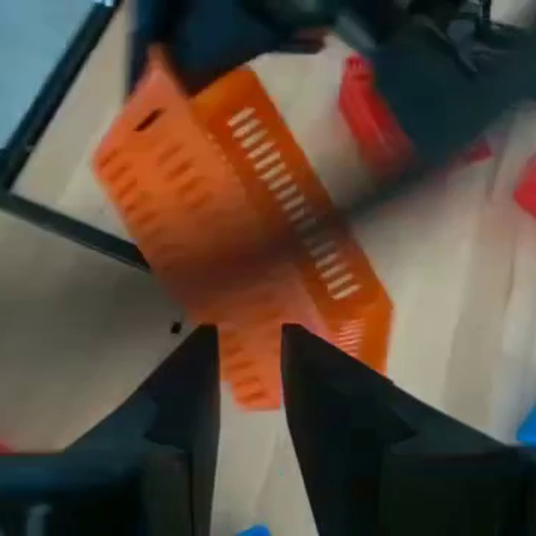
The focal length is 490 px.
I need to know whether the orange basket near (238, 224) is less than 20 centimetres from the hand's fingertips. Answer yes or no. yes
